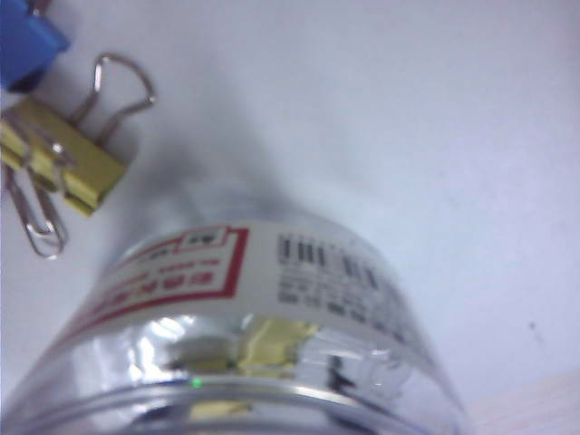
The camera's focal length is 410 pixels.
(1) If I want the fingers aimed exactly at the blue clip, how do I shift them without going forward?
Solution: Left by 0.044 meters, up by 0.071 meters
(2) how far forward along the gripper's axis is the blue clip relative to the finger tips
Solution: 0.024 meters
